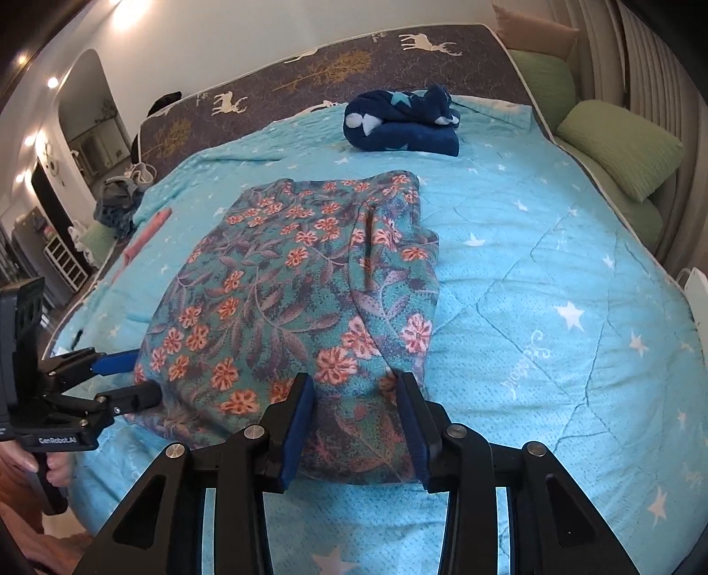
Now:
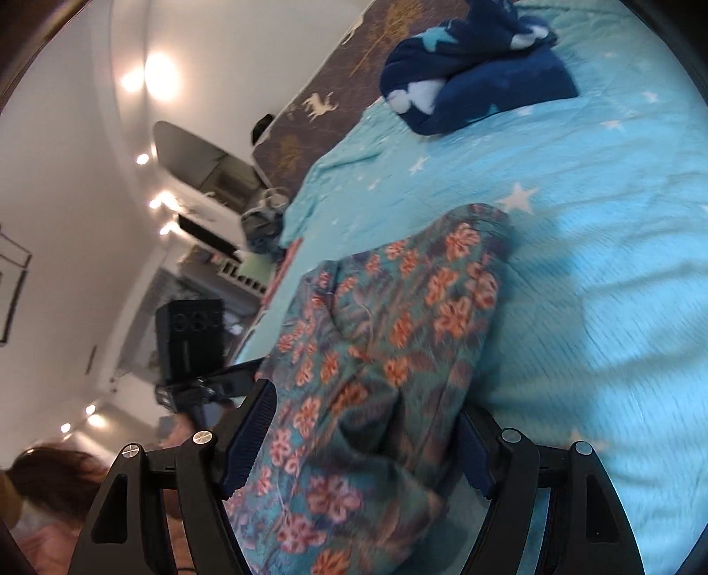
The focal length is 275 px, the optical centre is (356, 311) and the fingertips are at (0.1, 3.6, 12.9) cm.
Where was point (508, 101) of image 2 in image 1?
[416, 146]
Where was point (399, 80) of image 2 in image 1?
[362, 109]
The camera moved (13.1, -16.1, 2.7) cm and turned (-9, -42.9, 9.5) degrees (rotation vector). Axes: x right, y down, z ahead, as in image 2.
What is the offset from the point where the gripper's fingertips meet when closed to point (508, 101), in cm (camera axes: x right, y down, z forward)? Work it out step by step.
Match in image 1: (416, 146)
Lens distortion: too large to triangulate
Estimated depth ≈ 15.4 cm
Right of the camera ≈ 13.1 cm
Down from the camera ≈ -18.1 cm
From the fingertips = (right, down, depth) - fingertips = (13.1, -18.1, 15.4) - (0.1, 3.6, 12.9) = (13.0, -21.7, 2.5) cm
Between the fingers? no
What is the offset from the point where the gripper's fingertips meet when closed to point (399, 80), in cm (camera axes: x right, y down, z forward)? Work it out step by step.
Match in image 1: (362, 109)
Lens distortion: too large to triangulate
Estimated depth ≈ 19.1 cm
Right of the camera ≈ 4.2 cm
Down from the camera ≈ -22.3 cm
From the fingertips = (right, down, depth) - fingertips = (4.2, -22.3, 19.1) - (0.1, 3.6, 12.9) = (4.1, -25.9, 6.2) cm
Between the fingers? no
